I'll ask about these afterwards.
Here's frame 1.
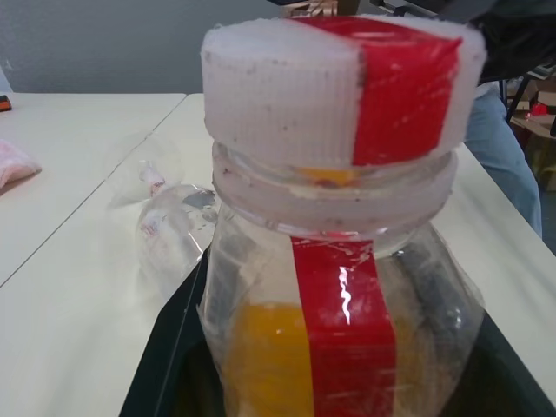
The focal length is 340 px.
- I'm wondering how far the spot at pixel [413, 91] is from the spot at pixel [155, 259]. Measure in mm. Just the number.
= 186
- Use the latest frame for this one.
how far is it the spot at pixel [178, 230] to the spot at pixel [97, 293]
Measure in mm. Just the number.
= 82
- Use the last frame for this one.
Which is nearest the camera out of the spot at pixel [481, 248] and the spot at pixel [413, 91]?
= spot at pixel [413, 91]
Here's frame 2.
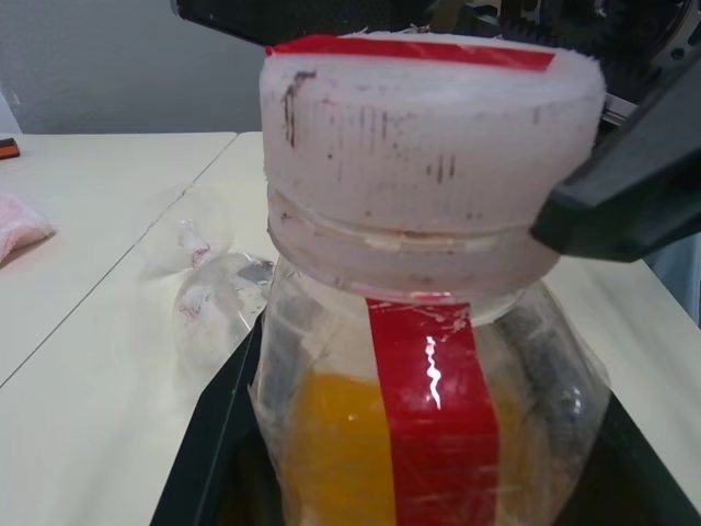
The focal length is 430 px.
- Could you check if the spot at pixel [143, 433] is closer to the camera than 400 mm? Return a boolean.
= true
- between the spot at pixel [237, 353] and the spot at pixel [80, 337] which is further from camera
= spot at pixel [80, 337]
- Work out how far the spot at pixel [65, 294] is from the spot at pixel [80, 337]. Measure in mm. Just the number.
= 58
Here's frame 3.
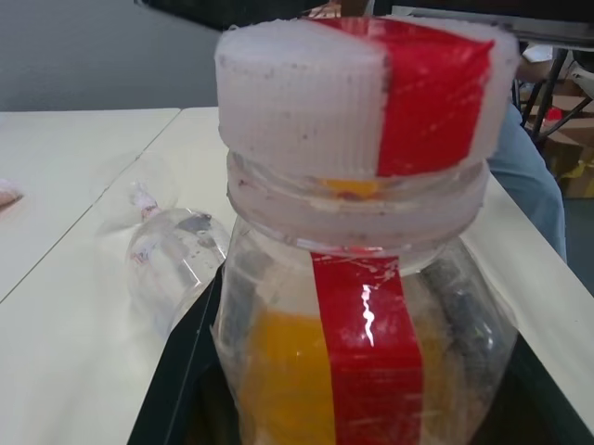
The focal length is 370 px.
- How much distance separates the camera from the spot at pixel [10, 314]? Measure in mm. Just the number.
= 242
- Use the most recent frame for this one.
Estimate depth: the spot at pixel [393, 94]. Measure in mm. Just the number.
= 62
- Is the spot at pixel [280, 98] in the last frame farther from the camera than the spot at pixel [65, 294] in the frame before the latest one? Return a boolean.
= false
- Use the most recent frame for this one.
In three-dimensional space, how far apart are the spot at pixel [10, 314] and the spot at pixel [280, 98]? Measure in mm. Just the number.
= 273
